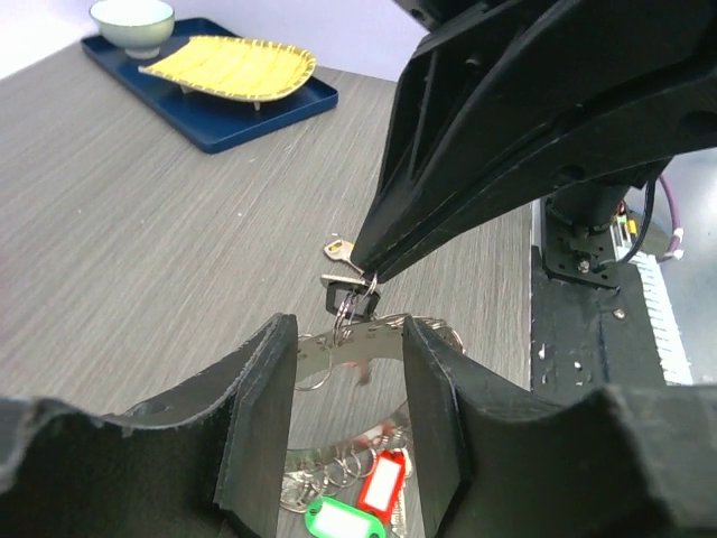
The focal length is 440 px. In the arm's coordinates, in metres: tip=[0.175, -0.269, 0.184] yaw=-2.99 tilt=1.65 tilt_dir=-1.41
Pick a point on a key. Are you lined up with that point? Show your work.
Key: at (340, 249)
Spot straight below the gripper: (336, 492)
Offset right in the picture ~ -0.002 m
Offset up in the picture ~ 0.211 m
Picture right, in the arm's axes = (cos(yaw), sin(yaw)) = (cos(-2.99), sin(-2.99)) = (-0.989, -0.151)
Picture up, in the arm's axes = (-sin(yaw), cos(yaw)) = (0.151, -0.989)
Move = offset right * picture right + offset up * picture up = -0.002 * (-0.989, -0.151) + 0.211 * (0.151, -0.989) = (0.034, -0.208) m
New position = tip + move = (0.175, -0.269) + (0.034, -0.208) = (0.209, -0.477) m
Length of the move = sqrt(0.034**2 + (-0.208)**2) = 0.211 m
Lined up (within 0.02 m)? 0.211 >= 0.02, so no
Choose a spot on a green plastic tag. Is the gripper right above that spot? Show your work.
Green plastic tag: at (329, 518)
Spot straight below the gripper: (336, 492)
Offset right in the picture ~ -0.004 m
Offset up in the picture ~ -0.017 m
Picture right, in the arm's axes = (cos(yaw), sin(yaw)) = (cos(-2.99), sin(-2.99)) = (-0.989, -0.151)
Picture up, in the arm's axes = (-sin(yaw), cos(yaw)) = (0.151, -0.989)
Move = offset right * picture right + offset up * picture up = -0.004 * (-0.989, -0.151) + (-0.017) * (0.151, -0.989) = (0.001, 0.017) m
New position = tip + move = (0.175, -0.269) + (0.001, 0.017) = (0.176, -0.252) m
Length of the move = sqrt(0.001**2 + 0.017**2) = 0.017 m
Lined up (within 0.02 m)? 0.017 < 0.02, so yes
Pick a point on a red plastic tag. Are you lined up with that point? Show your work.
Red plastic tag: at (382, 487)
Spot straight below the gripper: (336, 492)
Offset right in the picture ~ 0.029 m
Offset up in the picture ~ 0.003 m
Picture right, in the arm's axes = (cos(yaw), sin(yaw)) = (cos(-2.99), sin(-2.99)) = (-0.989, -0.151)
Picture up, in the arm's axes = (-sin(yaw), cos(yaw)) = (0.151, -0.989)
Move = offset right * picture right + offset up * picture up = 0.029 * (-0.989, -0.151) + 0.003 * (0.151, -0.989) = (-0.028, -0.007) m
New position = tip + move = (0.175, -0.269) + (-0.028, -0.007) = (0.147, -0.276) m
Length of the move = sqrt((-0.028)**2 + (-0.007)**2) = 0.029 m
Lined up (within 0.02 m)? 0.029 >= 0.02, so no
